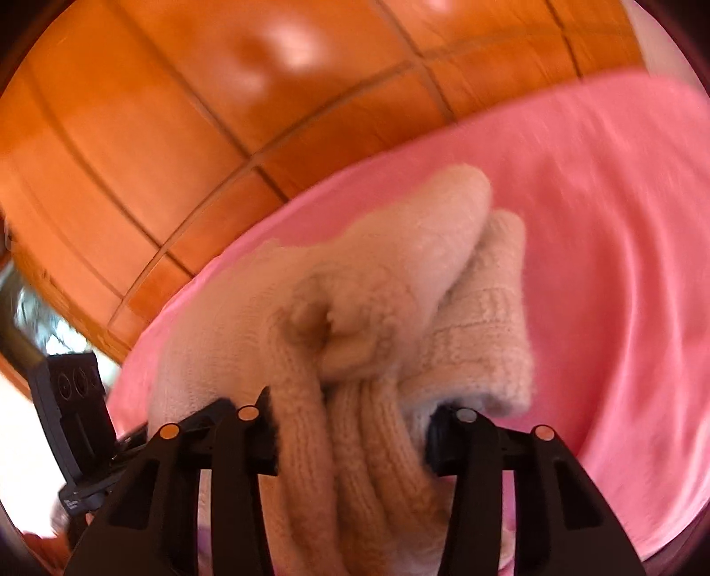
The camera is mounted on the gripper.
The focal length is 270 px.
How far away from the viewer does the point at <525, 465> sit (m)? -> Roughly 0.059 metres
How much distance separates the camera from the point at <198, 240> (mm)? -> Roughly 590 millimetres
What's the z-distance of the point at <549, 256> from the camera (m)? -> Roughly 0.147 metres
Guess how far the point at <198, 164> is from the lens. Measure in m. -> Roughly 0.453 metres
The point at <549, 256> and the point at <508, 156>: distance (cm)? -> Roughly 16.8 centimetres
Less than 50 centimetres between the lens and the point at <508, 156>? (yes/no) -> Yes
